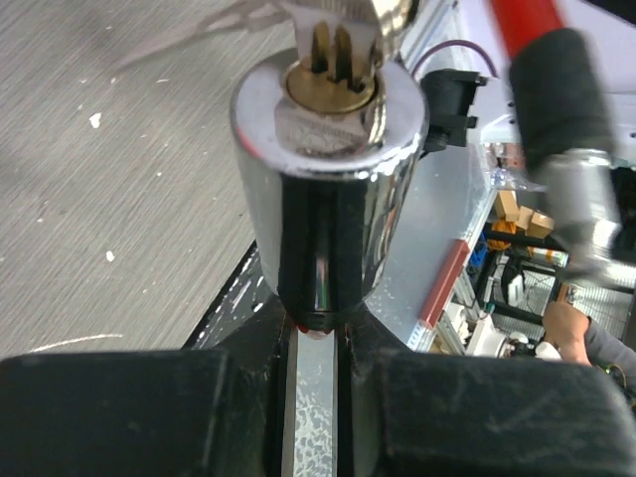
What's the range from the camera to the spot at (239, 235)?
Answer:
41.3 cm
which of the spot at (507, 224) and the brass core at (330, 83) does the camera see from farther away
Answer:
the spot at (507, 224)
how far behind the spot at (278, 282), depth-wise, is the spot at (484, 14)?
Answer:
56.7 cm
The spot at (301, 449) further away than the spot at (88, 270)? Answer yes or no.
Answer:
yes
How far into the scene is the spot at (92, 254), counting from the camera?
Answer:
30.6 cm
